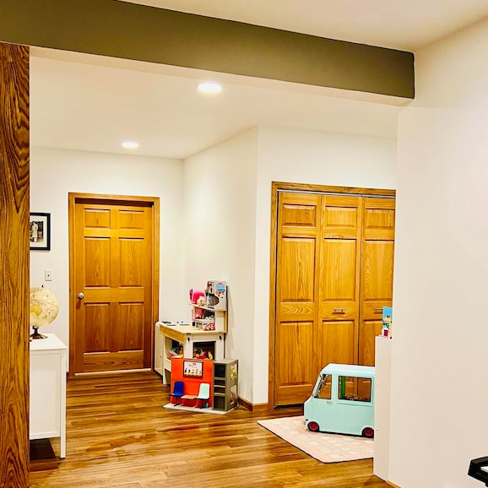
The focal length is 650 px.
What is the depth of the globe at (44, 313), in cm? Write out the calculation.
Edge pixels: (42, 286), (42, 338)
Real size ≈ 36.4 cm
Size in pixels = 338 − 286 = 52 px
Distance = focal length × real size / size in pixels = 650 × 36.4 / 52 = 455.0 cm
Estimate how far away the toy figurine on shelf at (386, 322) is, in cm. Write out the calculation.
Edge pixels: (387, 306), (386, 337)
Real size ≈ 20.4 cm
Size in pixels = √((387 − 386)² + (337 − 306)²) = 31 px
Distance = focal length × real size / size in pixels = 650 × 20.4 / 31 = 427.7 cm
